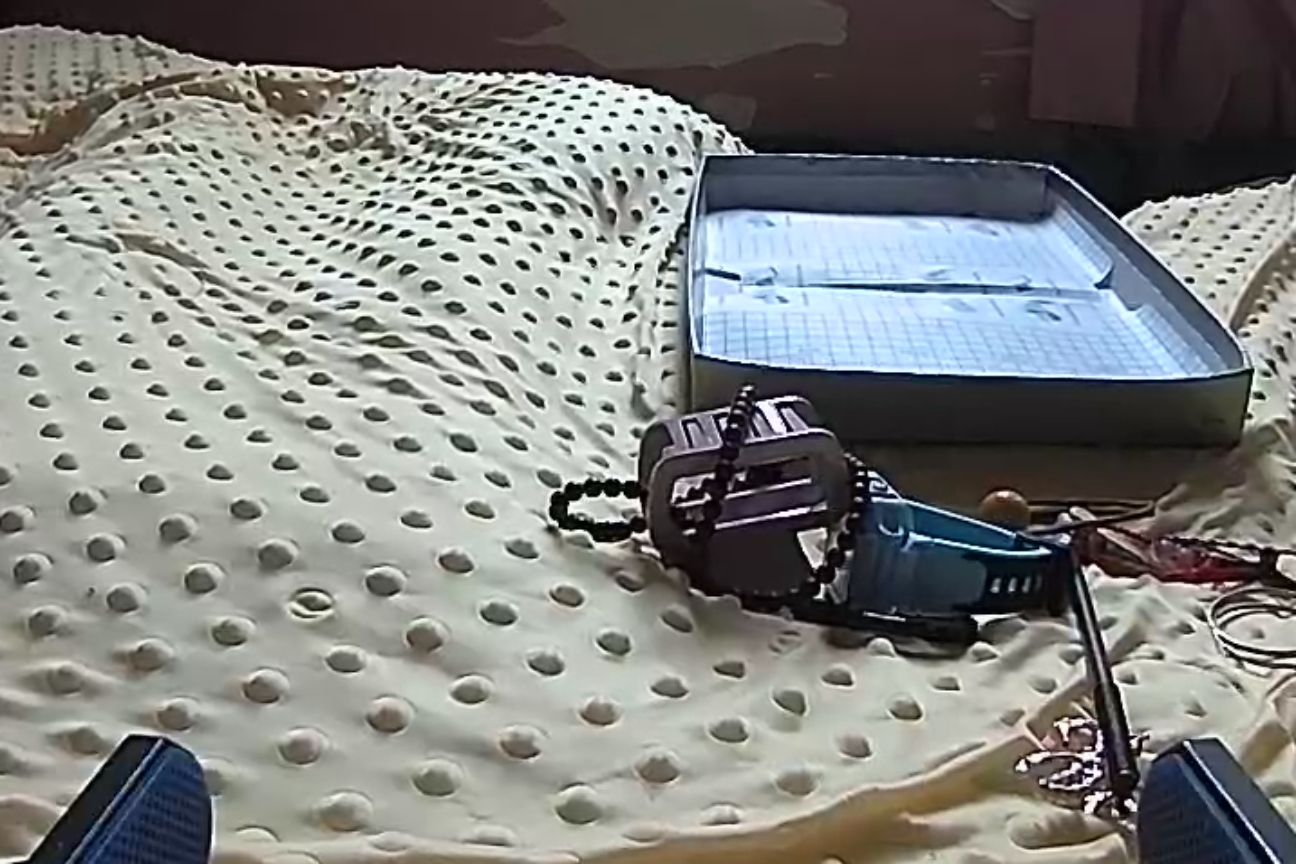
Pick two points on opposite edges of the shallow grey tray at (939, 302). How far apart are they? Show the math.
True size ≈ 27.4 cm
Edges: (685, 293), (1204, 308)
Size in pixels = √((1204 - 685)² + (308 - 293)²) = 519 px
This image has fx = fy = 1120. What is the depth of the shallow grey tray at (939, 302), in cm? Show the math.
Depth = focal length × true size / size in pixels = 1120 × 27.4 / 519 = 59.1 cm
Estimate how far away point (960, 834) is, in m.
0.227
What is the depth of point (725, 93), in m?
1.384
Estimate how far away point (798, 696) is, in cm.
27.0
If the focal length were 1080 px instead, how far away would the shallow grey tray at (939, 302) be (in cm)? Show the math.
Depth = focal length × true size / size in pixels = 1080 × 27.4 / 519 = 57.0 cm
